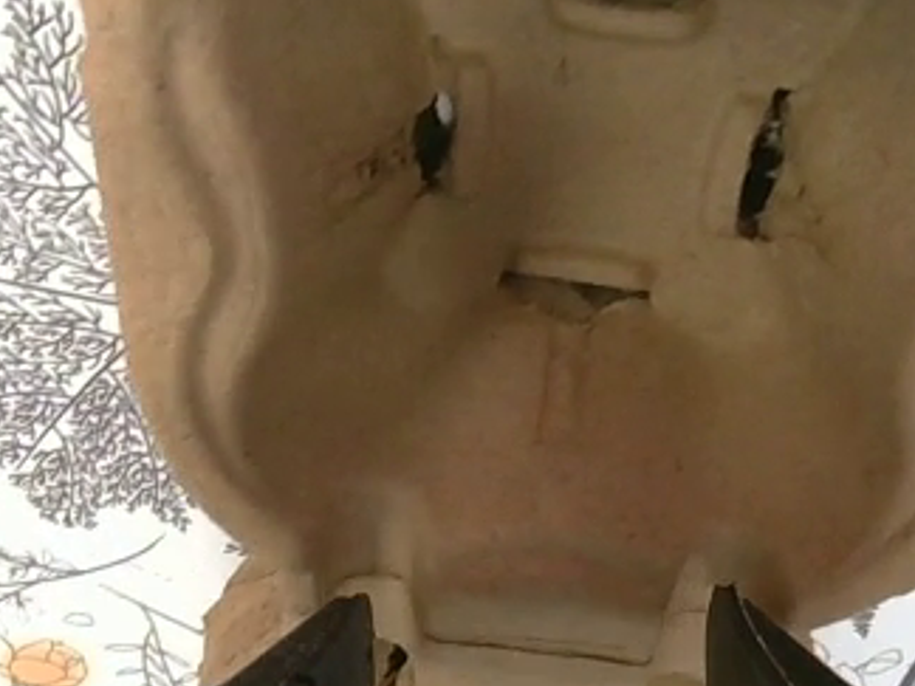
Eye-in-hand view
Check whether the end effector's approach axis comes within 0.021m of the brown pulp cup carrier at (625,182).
No.

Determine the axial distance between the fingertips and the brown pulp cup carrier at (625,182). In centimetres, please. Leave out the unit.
4.9

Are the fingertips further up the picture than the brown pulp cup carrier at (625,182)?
No.

